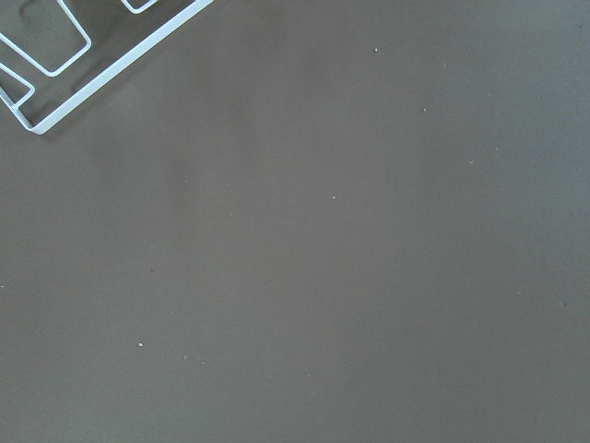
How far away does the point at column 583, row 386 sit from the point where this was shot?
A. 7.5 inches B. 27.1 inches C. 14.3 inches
C. 14.3 inches

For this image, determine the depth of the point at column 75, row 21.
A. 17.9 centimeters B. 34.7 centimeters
B. 34.7 centimeters

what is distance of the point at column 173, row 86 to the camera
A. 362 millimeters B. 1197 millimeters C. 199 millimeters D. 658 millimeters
A. 362 millimeters

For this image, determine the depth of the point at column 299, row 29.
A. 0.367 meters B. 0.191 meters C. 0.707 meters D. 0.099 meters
A. 0.367 meters

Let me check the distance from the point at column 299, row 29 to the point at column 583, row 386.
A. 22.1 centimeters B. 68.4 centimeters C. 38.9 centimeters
C. 38.9 centimeters

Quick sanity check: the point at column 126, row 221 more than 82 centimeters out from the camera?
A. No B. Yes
A. No

